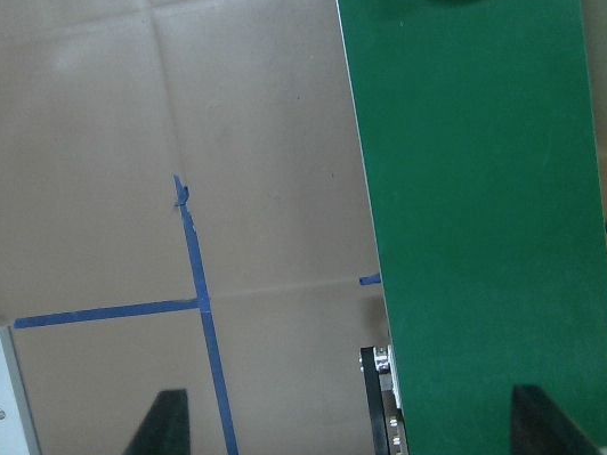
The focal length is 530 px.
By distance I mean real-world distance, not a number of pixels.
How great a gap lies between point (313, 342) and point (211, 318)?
9.2 cm

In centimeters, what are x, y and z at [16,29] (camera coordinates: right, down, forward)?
(-24.5, -16.9, 44.5)

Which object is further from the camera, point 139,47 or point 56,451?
point 56,451

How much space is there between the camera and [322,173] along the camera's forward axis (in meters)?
0.431

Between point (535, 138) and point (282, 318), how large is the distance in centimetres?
25.0

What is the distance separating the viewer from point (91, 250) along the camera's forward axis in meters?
0.474

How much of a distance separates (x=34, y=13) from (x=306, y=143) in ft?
0.839

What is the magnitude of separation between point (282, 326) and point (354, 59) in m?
0.236

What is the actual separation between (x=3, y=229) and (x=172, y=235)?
6.29 inches

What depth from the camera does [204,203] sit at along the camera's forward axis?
17.75 inches

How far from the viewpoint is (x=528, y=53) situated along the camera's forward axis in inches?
12.87

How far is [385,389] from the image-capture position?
0.401 m

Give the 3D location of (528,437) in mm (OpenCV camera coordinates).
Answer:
(57, 53, 135)

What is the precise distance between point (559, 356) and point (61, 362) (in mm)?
425

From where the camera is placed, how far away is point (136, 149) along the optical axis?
45.1cm

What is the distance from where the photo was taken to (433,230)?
35.6cm

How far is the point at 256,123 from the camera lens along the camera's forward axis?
0.431m

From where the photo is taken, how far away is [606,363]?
1.172ft

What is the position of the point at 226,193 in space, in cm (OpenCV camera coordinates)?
(-6.5, -2.9, 44.6)

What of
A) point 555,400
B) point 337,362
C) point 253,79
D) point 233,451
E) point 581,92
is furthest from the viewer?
point 233,451

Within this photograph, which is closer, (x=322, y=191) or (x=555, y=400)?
(x=555, y=400)

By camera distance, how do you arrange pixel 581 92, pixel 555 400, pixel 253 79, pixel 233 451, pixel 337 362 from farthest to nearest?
pixel 233 451 > pixel 337 362 > pixel 253 79 > pixel 555 400 > pixel 581 92

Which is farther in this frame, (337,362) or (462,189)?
(337,362)
